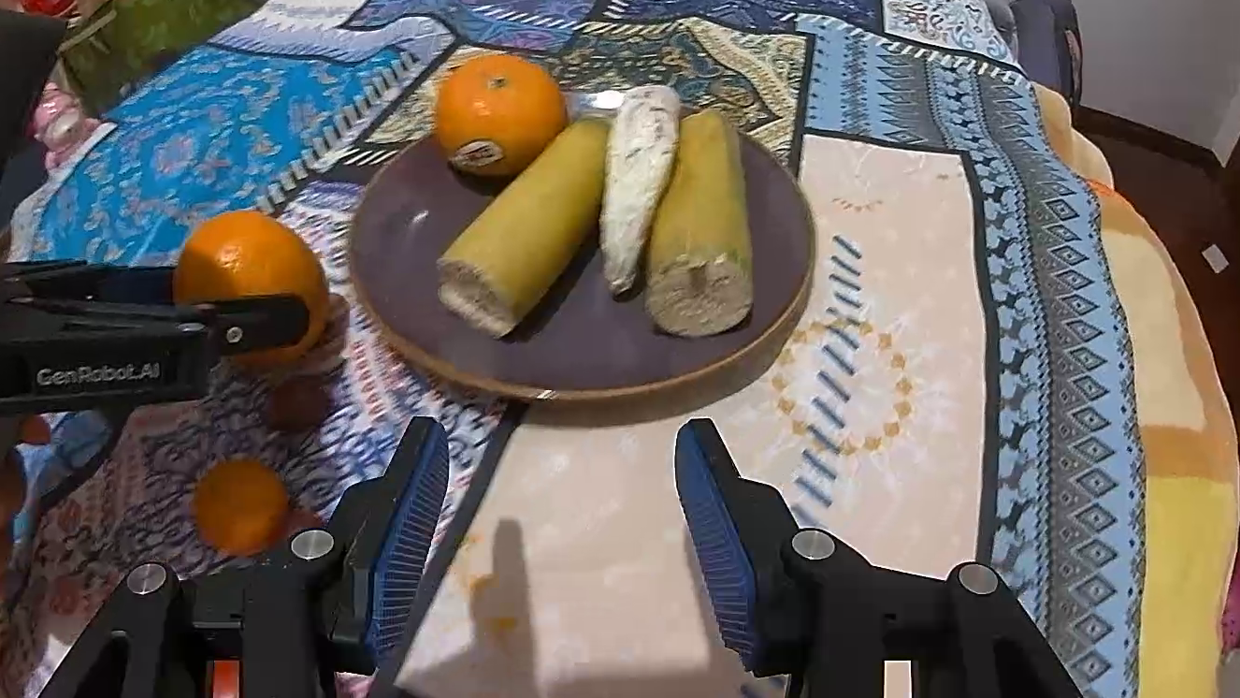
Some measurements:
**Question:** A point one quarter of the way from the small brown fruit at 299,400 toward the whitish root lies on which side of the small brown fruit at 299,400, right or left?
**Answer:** right

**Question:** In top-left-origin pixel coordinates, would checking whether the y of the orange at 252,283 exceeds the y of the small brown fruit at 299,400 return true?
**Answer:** no

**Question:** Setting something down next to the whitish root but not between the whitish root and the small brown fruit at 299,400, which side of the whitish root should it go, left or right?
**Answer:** right

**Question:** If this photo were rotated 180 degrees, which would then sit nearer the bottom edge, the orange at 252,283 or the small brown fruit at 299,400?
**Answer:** the orange

